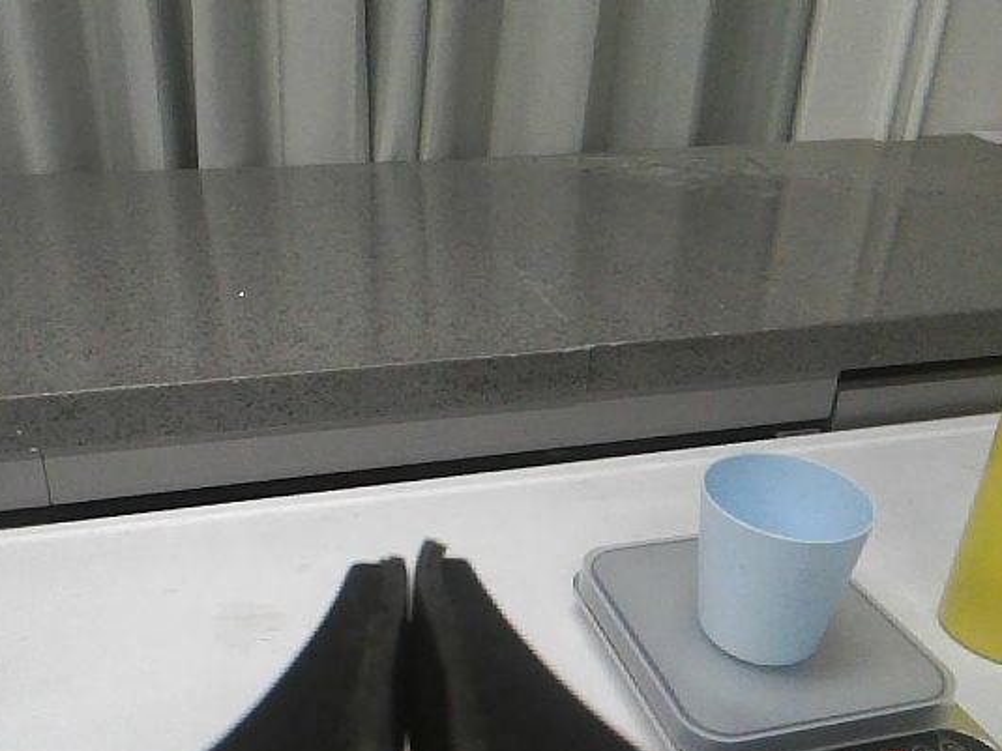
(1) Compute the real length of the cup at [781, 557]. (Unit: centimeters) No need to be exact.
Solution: around 10cm
